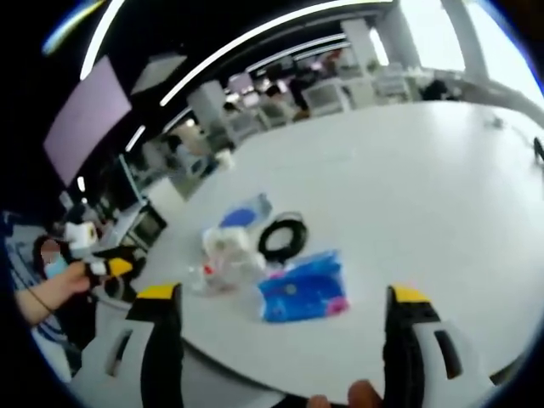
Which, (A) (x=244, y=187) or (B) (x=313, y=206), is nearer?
(B) (x=313, y=206)

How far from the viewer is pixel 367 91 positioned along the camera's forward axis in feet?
7.405

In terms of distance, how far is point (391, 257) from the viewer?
23.9cm

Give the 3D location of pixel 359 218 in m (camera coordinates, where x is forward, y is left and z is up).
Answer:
(0.326, -0.153, -0.021)

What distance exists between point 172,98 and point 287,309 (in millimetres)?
5474

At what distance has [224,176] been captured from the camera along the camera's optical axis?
826 mm

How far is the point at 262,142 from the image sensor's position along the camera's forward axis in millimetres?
1025

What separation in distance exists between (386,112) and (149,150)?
5.359m

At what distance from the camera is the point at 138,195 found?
59.4cm

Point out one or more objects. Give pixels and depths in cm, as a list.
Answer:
- blue tissue pack [302, 287]: 25.1 cm

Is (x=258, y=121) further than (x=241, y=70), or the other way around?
(x=241, y=70)

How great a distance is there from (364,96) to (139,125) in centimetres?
536.4

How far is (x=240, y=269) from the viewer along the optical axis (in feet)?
1.147

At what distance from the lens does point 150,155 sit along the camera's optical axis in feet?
12.921

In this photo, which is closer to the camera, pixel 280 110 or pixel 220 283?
pixel 220 283

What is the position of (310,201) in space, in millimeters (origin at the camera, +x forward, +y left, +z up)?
(424, -73, 14)

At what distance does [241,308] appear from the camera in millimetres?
278

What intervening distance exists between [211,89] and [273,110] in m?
2.826
